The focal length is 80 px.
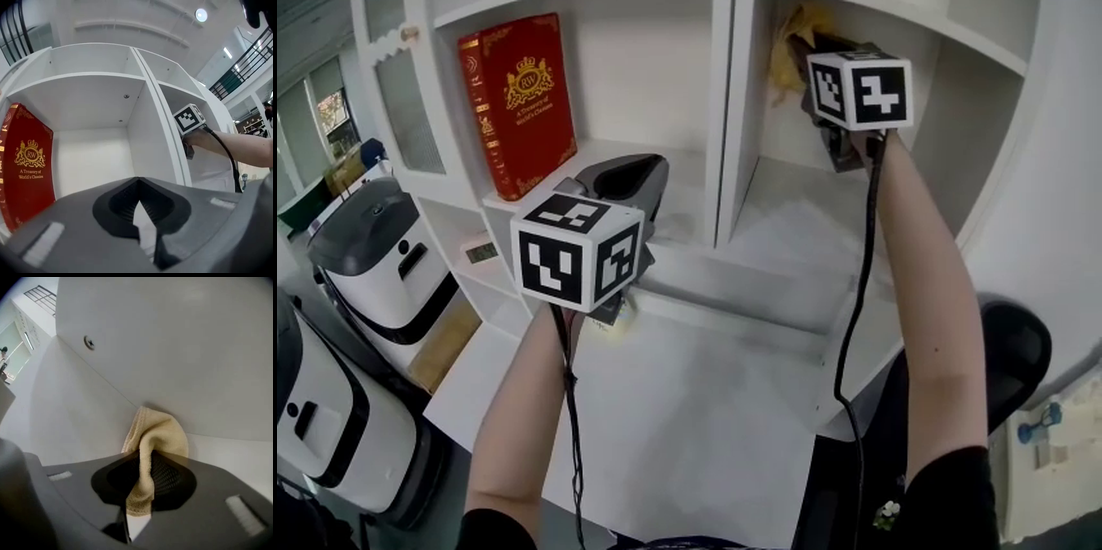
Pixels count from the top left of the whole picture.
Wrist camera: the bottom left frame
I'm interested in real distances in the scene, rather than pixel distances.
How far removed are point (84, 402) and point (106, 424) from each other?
0.135ft

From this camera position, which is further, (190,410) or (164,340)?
(190,410)

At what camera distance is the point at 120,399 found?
0.120 metres

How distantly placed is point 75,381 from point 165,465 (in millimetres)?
131

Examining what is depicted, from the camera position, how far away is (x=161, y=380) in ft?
0.195

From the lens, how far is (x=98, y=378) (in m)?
0.096

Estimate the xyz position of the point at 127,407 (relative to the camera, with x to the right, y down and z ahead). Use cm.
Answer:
(-1.5, -1.0, 12.8)

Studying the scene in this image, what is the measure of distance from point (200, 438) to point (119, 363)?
16.0 cm

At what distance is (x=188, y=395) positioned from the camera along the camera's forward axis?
0.057 m

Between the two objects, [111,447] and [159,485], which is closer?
[159,485]

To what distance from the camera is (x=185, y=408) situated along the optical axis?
0.243 feet

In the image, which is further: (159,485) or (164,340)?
(159,485)

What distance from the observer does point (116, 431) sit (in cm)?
12.1

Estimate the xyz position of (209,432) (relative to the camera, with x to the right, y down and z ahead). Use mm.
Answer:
(107, 29, 89)

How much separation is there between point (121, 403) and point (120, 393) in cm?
1.5

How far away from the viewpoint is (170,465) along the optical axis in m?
0.059

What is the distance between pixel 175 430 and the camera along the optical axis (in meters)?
0.096
